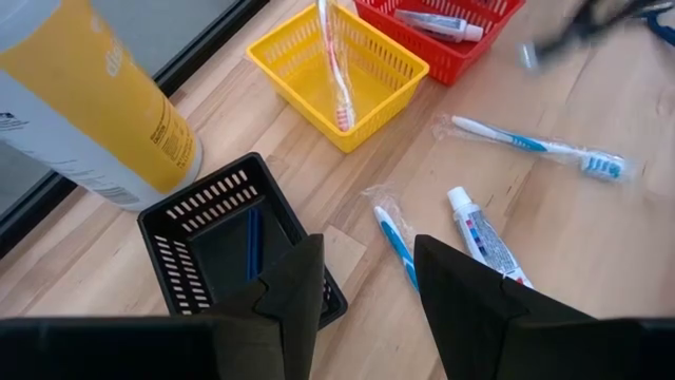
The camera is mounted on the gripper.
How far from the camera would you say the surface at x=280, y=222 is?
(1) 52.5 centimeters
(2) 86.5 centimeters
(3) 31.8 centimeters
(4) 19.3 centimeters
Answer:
(3) 31.8 centimeters
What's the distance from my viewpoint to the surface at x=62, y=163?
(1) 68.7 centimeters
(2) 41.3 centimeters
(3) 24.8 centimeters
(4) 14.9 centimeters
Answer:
(3) 24.8 centimeters
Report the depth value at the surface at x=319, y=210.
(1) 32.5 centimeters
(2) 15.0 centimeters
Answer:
(1) 32.5 centimeters
